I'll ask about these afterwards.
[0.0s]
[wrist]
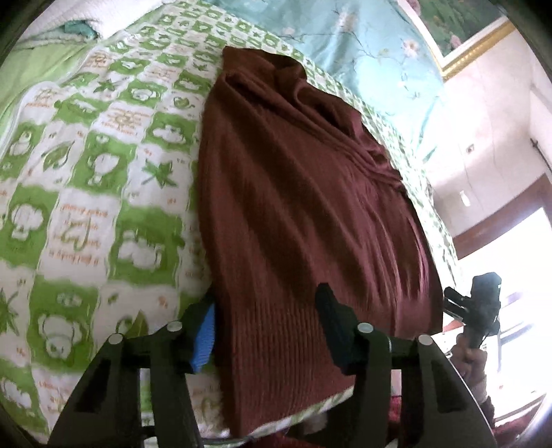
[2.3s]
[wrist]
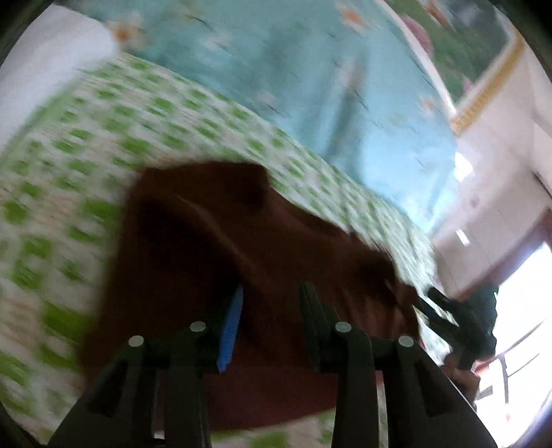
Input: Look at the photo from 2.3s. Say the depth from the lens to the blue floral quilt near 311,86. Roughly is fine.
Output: Roughly 323mm.
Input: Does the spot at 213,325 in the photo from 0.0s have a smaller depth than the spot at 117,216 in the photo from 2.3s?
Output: Yes.
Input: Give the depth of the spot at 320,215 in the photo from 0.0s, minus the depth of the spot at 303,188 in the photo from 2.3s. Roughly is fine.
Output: -173mm.
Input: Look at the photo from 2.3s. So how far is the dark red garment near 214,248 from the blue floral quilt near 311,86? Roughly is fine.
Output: Roughly 343mm.
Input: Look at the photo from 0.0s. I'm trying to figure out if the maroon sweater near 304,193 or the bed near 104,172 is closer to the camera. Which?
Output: The bed.
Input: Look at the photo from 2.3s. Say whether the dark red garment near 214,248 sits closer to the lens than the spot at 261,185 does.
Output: Yes.
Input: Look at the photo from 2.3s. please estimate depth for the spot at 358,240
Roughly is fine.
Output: Roughly 387mm.
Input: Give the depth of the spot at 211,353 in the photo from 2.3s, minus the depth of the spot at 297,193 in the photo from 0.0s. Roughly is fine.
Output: -109mm.
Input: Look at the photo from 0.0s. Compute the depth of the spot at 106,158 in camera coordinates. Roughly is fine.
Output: Roughly 99mm.
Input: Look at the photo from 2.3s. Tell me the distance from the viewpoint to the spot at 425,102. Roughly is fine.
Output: Roughly 377mm.
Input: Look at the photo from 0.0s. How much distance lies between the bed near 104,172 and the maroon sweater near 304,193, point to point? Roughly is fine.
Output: Roughly 155mm.
